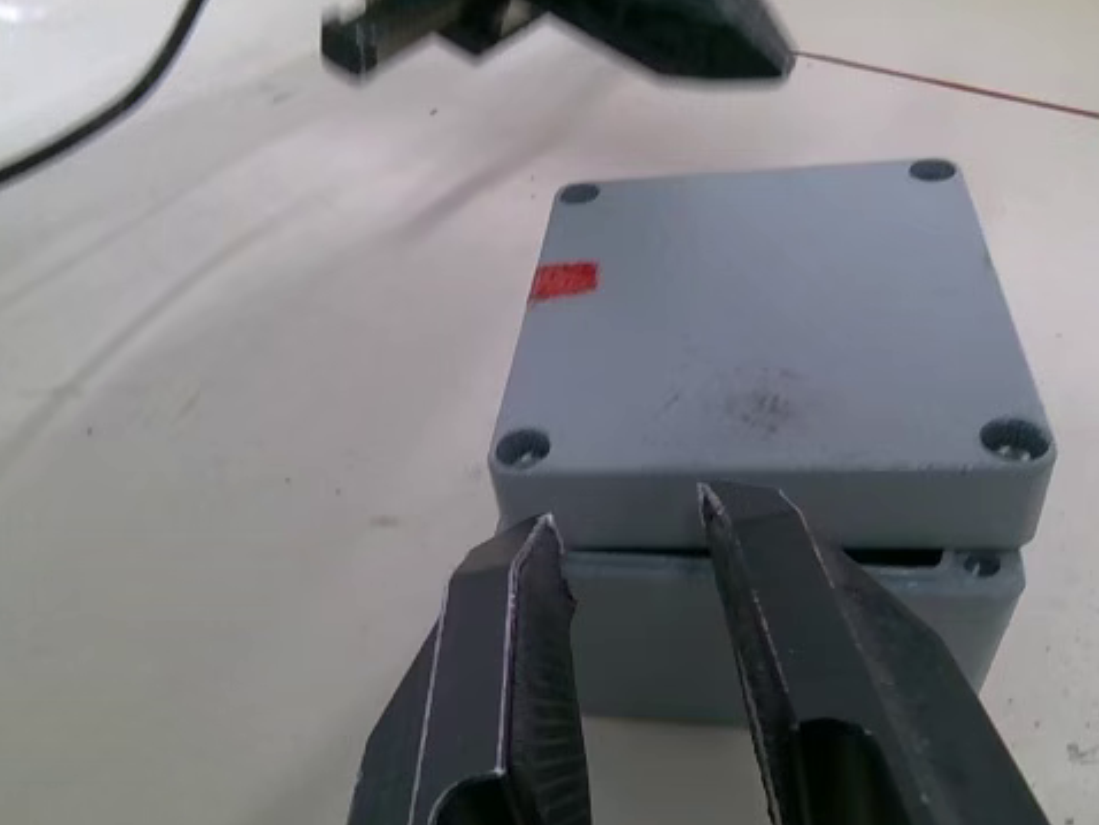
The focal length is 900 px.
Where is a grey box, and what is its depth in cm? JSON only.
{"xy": [801, 334], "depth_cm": 12.1}
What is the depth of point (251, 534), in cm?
18.8
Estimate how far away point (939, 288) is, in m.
0.124
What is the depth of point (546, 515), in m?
0.113
